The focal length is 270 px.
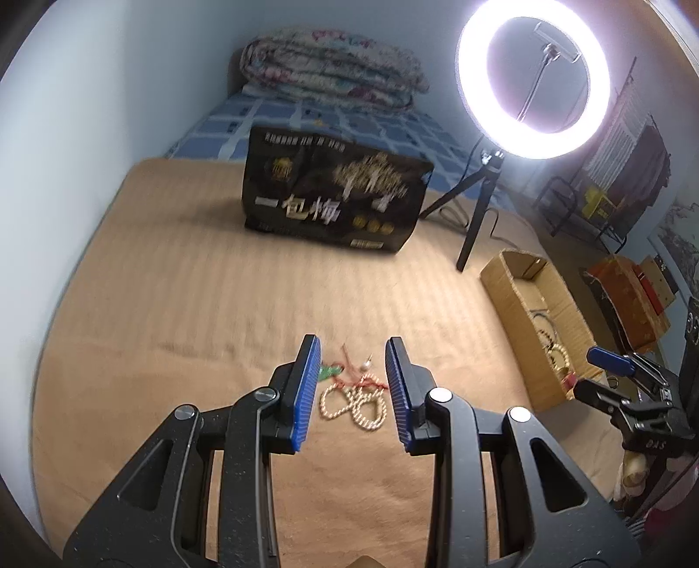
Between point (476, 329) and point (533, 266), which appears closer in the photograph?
point (476, 329)

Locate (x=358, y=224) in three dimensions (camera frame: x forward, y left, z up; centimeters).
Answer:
(36.2, -1.1, 7.1)

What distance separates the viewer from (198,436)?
6.1 cm

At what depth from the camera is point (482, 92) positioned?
0.261m

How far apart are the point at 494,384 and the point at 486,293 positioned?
0.541 ft

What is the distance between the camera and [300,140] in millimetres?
286

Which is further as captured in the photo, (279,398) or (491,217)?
(491,217)

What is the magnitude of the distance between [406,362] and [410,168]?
284mm

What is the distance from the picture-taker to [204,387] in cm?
21.3

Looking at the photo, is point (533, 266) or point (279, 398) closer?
point (279, 398)

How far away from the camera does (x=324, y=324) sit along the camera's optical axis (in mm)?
298

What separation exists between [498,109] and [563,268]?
5.055 feet

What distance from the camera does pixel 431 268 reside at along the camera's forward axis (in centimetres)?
41.1

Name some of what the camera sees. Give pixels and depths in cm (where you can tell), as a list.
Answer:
- pearl necklace [354,400]
- folded floral quilt [331,66]: 78.2 cm
- blue checked sheet [349,127]: 76.9 cm

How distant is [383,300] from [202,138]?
590mm

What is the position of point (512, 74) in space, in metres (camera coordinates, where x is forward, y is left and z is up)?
(0.236, -0.219, 0.273)

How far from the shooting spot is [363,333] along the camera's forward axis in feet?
0.997

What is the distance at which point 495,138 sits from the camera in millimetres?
311
